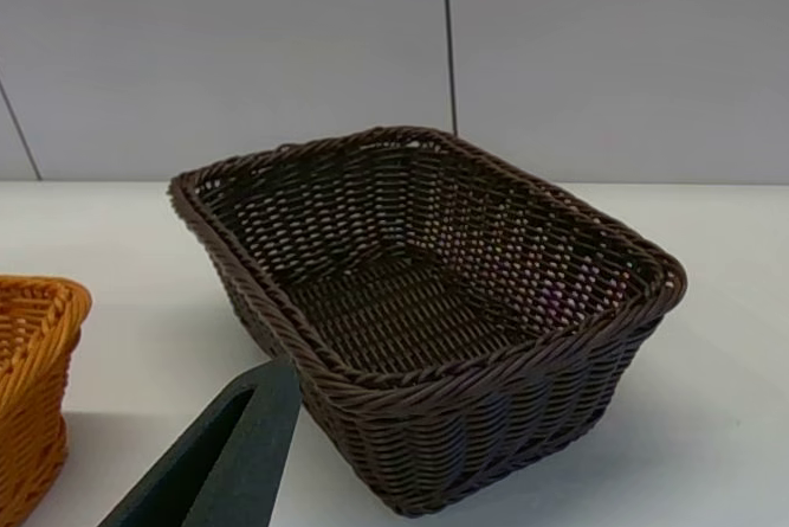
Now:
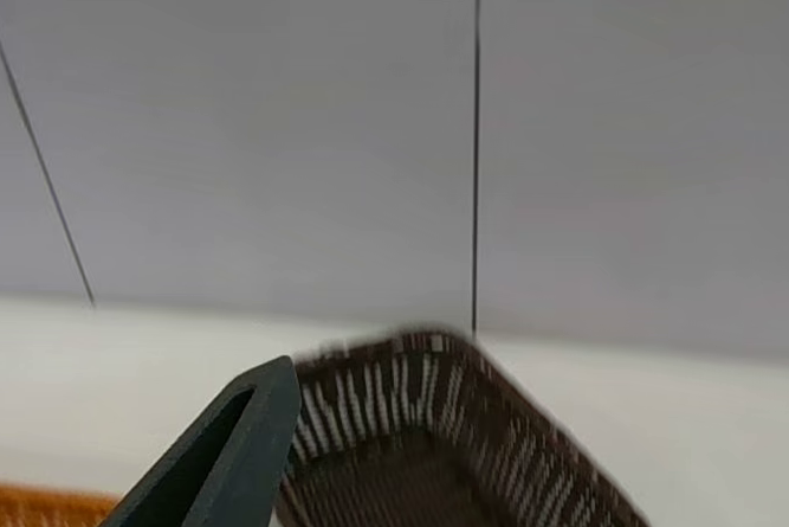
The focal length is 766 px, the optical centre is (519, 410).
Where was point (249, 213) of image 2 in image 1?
[200, 49]
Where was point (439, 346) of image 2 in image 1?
[410, 139]
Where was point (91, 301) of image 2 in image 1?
[39, 179]
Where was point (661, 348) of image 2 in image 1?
[665, 179]
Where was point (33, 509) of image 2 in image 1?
out of view
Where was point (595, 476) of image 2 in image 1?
[598, 220]
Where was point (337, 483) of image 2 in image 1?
[308, 302]
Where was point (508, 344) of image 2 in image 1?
hidden
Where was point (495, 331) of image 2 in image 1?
hidden
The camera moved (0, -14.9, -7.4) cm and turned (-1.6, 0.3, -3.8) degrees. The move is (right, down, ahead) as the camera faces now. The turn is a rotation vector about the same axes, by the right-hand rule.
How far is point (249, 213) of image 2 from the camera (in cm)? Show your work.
Match in image 1: (200, 49)
Lens distortion: small
Without the rotation = (200, 49) rotated by (1.6, -0.3, 3.8) degrees = (217, 1)
Parallax in y = 1 - 213 = -212 px
Pixels from centre = 1 - 410 = -409 px
Depth = (focal length × move down - pixels from centre × move ahead) / parallax = (766 × (-14.9) - (-409) × (-7.4)) / (-212) = (-11413.4 - 3026.6) / (-212) = -14440 / (-212) = 68.1 cm
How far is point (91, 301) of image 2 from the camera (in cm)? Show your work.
Match in image 1: (39, 179)
Lens distortion: small
Without the rotation = (39, 179) rotated by (1.6, -0.3, 3.8) degrees = (46, 123)
Parallax in y = 123 - 301 = -178 px
Pixels from centre = 123 - 410 = -287 px
Depth = (focal length × move down - pixels from centre × move ahead) / parallax = (766 × (-14.9) - (-287) × (-7.4)) / (-178) = (-11413.4 - 2123.8) / (-178) = -13537.2 / (-178) = 76.1 cm
